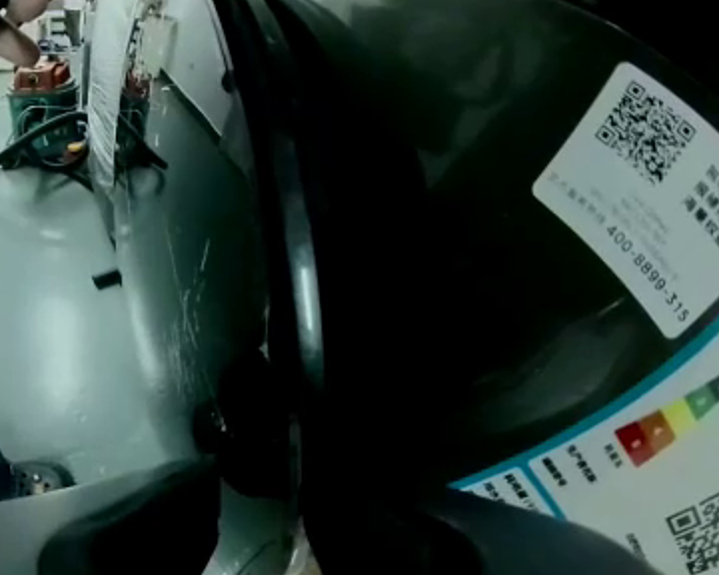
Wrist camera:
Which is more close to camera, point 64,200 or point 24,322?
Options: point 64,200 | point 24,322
point 24,322
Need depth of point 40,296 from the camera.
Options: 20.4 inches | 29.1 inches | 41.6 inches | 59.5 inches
20.4 inches
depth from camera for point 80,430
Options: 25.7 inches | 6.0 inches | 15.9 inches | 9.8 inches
15.9 inches
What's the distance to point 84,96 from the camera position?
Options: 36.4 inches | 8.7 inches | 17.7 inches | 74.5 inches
36.4 inches
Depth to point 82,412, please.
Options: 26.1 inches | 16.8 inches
16.8 inches
